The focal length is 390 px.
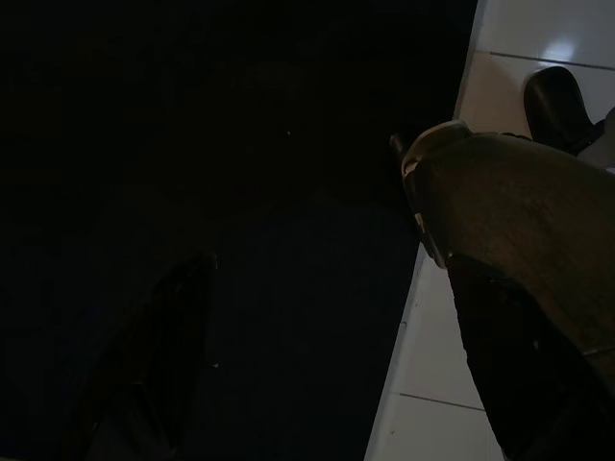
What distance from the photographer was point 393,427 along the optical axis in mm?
594

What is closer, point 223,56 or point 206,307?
point 206,307

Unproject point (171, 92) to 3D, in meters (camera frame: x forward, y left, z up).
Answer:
(0.540, 0.195, 0.188)

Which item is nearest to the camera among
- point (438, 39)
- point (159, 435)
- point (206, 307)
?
point (159, 435)

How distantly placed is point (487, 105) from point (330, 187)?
0.26 m

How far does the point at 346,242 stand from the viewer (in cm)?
54.5

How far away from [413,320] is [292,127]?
32.1 centimetres

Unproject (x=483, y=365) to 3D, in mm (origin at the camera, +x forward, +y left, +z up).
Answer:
(89, -39, -32)

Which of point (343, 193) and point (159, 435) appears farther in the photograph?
point (343, 193)

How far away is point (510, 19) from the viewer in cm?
54.7

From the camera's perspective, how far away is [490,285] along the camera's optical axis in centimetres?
8.6

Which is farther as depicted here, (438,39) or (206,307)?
(438,39)

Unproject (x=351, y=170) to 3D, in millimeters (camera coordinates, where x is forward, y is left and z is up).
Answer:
(540, -54, 79)

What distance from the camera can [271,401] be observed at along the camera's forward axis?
0.59 metres

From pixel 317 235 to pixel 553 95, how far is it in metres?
0.38

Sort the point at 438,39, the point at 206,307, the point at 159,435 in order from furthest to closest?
the point at 438,39, the point at 206,307, the point at 159,435

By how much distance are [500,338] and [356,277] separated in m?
0.48

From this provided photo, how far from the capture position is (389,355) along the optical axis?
1.885 ft

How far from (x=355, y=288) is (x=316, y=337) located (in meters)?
0.09

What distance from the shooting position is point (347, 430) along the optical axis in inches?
23.58

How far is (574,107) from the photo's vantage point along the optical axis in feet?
1.73

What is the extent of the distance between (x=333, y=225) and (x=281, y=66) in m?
0.23

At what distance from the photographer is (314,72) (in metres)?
0.53
